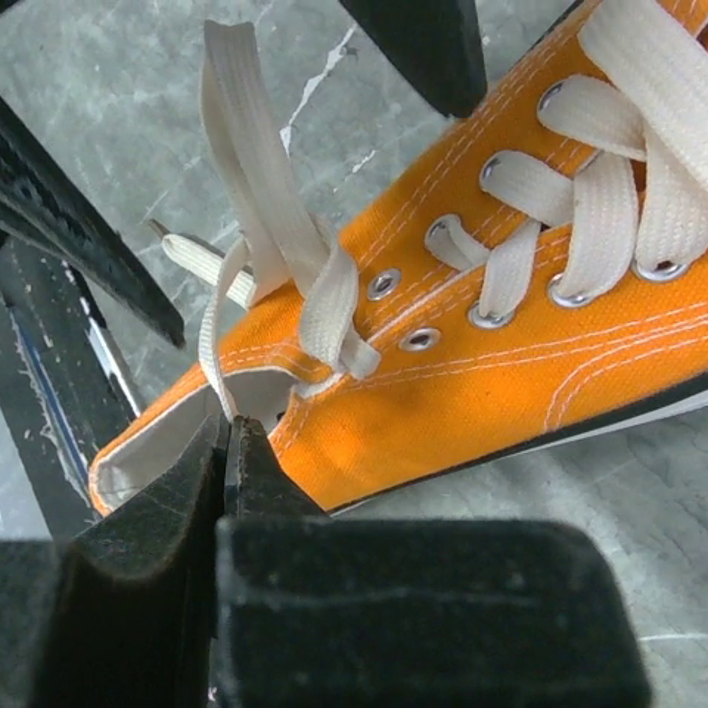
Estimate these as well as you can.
1. On which side of the shoe near column 606, row 264, left or right as the camera sees it, should a brace go so it doesn't tip when the gripper pulls it sideways?
Left
2. Looking from the camera, where would a wedge on the lowest eyelet near column 421, row 339 stop it from drifting sideways into the shoe near column 606, row 264, left or right?
Right
